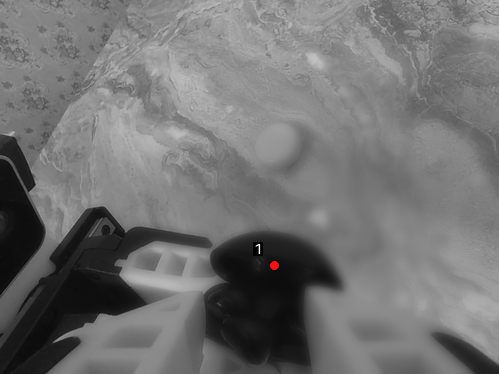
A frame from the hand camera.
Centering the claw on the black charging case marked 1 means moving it 7 millimeters right and 3 millimeters up.
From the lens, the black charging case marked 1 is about 104 millimeters away.
